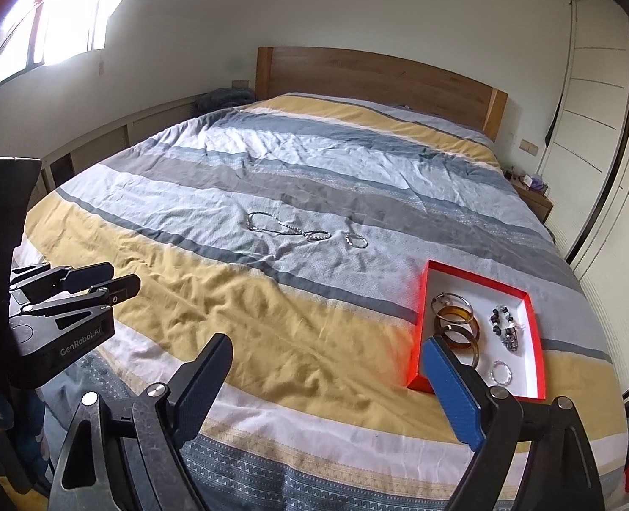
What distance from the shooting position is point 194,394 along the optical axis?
0.074 meters

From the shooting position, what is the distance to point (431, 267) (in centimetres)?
39.1

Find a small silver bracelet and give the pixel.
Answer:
(500, 373)

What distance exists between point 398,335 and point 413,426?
0.125m

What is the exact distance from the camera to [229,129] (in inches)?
41.99

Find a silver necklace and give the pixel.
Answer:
[279, 227]

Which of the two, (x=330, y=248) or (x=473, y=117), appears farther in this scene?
(x=473, y=117)

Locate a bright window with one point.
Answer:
(47, 23)

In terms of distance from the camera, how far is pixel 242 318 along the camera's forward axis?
0.317 metres

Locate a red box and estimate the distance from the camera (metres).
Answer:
(478, 279), 0.368 metres

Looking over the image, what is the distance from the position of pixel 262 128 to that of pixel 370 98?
953 millimetres

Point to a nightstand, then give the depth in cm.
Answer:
(533,198), 127.3 cm

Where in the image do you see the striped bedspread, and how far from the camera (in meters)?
[279,316], 0.332 meters

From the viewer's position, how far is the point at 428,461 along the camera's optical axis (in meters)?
0.187

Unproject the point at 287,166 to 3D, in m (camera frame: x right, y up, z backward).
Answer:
(-0.081, 0.257, -0.725)

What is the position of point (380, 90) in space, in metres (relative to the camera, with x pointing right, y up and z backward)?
(0.441, 1.161, -1.524)

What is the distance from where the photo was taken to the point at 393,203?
59.9 cm

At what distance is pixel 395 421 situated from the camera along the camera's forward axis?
22.6 cm

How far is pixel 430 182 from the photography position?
2.470ft

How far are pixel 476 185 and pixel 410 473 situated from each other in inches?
38.78

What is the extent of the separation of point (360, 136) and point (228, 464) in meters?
1.209

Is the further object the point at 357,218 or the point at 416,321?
the point at 357,218
